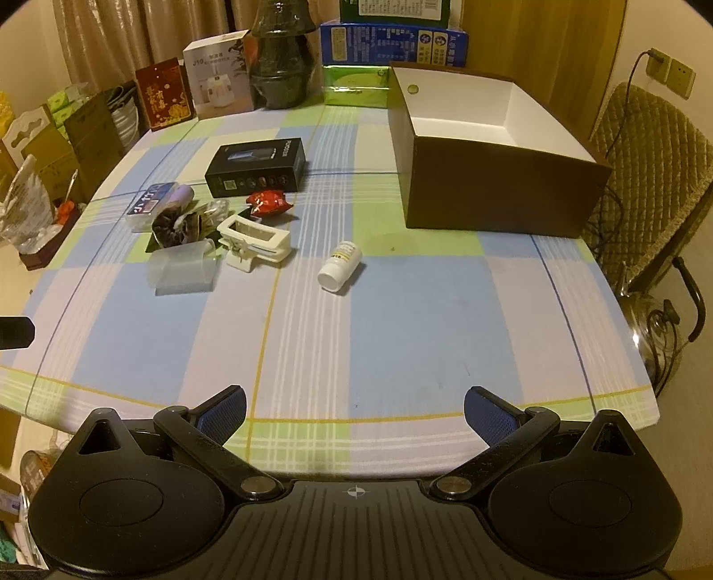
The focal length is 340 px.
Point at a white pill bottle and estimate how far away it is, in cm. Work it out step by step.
Position in the image: (340, 265)
Edge pixels: (324, 289), (355, 244)
Apparent size = sqrt((355 - 324)**2 + (289 - 244)**2) = 55 px
Actual size ~ 5.3 cm
Depth = focal length * actual size / apparent size = 340 * 5.3 / 55 = 32.8 cm
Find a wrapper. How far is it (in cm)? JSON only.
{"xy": [178, 225], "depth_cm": 33.7}
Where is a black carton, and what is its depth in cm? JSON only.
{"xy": [256, 167], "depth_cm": 39.9}
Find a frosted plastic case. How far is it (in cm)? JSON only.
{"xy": [183, 267], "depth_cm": 31.1}
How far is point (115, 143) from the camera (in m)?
1.108
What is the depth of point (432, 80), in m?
0.499
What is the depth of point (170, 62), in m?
0.481
